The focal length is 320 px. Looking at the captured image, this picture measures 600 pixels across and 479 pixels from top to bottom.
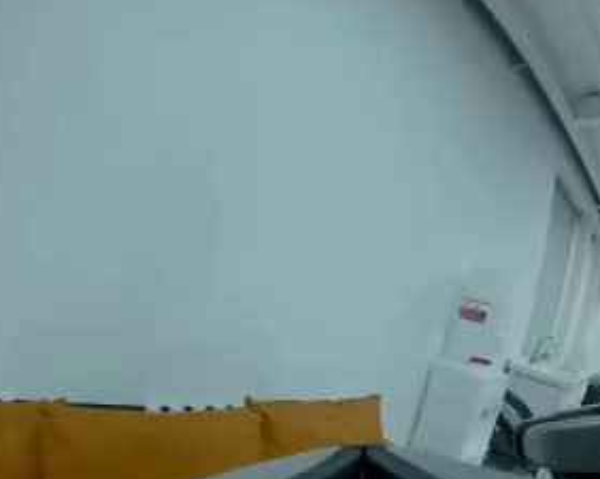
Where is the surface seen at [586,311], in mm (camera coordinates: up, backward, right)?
(-907, -3327, 3948)

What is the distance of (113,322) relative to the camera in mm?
785

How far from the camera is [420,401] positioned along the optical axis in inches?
54.70

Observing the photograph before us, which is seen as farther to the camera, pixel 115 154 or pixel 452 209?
pixel 452 209

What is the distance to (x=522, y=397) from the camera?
173.7 cm

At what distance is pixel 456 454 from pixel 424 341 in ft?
1.820

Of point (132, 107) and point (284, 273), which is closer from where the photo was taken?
point (132, 107)

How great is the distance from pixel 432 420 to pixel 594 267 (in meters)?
4.106

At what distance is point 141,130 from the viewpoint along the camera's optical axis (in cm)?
81.5

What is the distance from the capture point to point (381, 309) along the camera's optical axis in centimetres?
123.4

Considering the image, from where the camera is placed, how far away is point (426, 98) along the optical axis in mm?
1324

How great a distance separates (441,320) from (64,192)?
154.1 cm

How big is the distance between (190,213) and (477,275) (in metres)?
1.287

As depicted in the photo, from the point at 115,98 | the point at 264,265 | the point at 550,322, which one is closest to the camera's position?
the point at 115,98

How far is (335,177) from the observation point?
3.628ft

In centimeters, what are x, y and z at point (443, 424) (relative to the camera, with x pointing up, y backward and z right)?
(-86.2, -124.4, 65.4)

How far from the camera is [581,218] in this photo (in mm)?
3032
